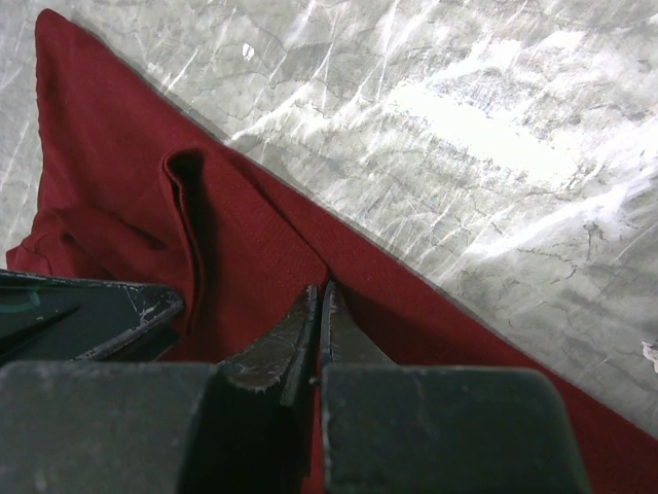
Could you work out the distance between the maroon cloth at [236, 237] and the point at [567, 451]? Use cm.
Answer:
15.1
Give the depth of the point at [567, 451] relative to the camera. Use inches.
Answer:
1.2
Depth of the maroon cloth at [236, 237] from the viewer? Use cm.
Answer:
16.8
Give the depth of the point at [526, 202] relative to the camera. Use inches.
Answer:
4.5
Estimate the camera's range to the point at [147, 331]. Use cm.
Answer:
16.3
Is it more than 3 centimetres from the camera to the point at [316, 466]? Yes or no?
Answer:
yes
